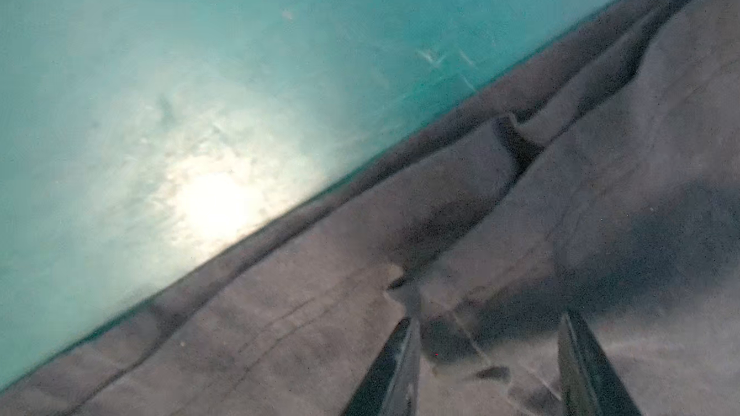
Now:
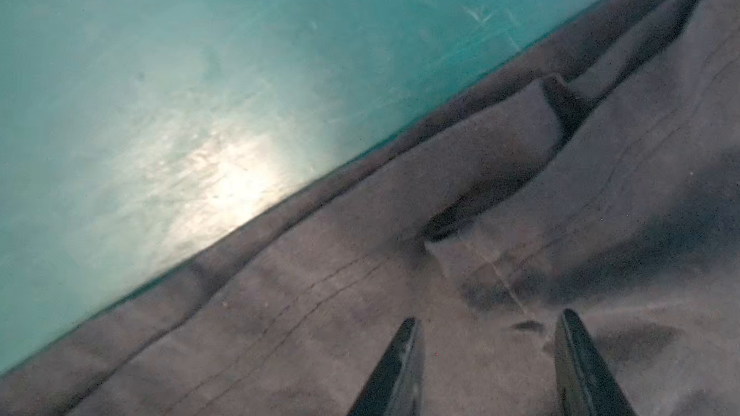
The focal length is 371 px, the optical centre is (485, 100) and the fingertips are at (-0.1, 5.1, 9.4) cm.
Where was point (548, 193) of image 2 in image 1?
[505, 228]
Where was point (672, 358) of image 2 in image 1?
[632, 387]
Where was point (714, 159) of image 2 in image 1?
[673, 195]
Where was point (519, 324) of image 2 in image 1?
[482, 371]
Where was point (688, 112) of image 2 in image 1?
[644, 149]
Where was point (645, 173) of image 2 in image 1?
[602, 209]
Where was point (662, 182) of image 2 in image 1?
[621, 218]
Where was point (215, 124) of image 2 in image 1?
[170, 169]
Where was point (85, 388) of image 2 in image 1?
out of view
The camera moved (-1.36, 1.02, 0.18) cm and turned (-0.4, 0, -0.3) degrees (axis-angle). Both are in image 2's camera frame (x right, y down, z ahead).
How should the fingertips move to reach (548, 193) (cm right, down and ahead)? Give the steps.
In image 1: (505, 228)
Lens distortion: small
Corrected for the turn = (505, 228) rotated by (0.4, 0, 0.3) degrees = (504, 225)
Parallax in x = 504 - 548 = -44 px
Pixels from centre = 504 - 485 = 19 px
Depth = (focal length · move right - pixels from centre · move ahead) / parallax = (371 · (-1.36) - 19 · 0.18) / (-44) = (-504.56 - 3.42) / (-44) = -507.98 / (-44) = 11.5 cm
Right of the camera ≈ 2.0 cm
Down from the camera ≈ 2.7 cm
From the fingertips = (right, down, depth) - fingertips = (2.0, 2.7, 11.5) - (-0.1, 5.1, 9.4) = (2.1, -2.4, 2.1) cm
If I closed now, would that point be between the fingertips? no
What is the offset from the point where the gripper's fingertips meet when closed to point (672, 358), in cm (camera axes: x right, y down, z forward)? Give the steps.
In image 1: (632, 387)
Lens distortion: small
Corrected for the turn = (632, 387) rotated by (0.4, 0, 0.3) degrees = (630, 384)
Parallax in x = 630 - 672 = -42 px
Pixels from centre = 630 - 485 = 145 px
Depth = (focal length · move right - pixels from centre · move ahead) / parallax = (371 · (-1.36) - 145 · 0.18) / (-42) = (-504.56 - 26.1) / (-42) = -530.66 / (-42) = 12.6 cm
Right of the camera ≈ 6.4 cm
Down from the camera ≈ 8.2 cm
From the fingertips = (right, down, depth) - fingertips = (6.4, 8.2, 12.6) - (-0.1, 5.1, 9.4) = (6.5, 3.1, 3.2) cm
If I closed now, would that point be between the fingertips? no
